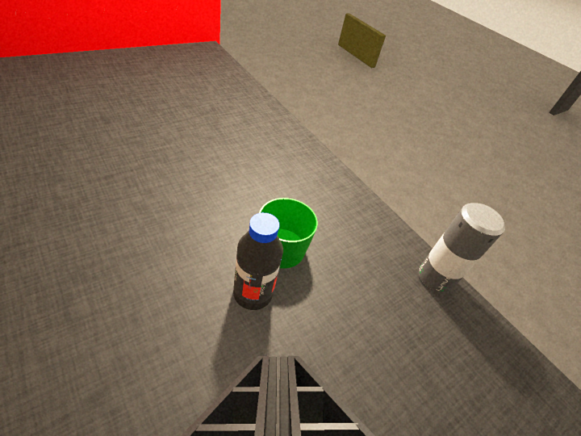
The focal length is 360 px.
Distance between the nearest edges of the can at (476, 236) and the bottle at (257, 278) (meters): 0.22 m
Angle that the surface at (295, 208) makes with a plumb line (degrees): 3°
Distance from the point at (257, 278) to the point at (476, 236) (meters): 0.26 m
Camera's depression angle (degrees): 46°
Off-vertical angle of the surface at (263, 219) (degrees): 90°
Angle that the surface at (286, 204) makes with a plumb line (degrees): 3°
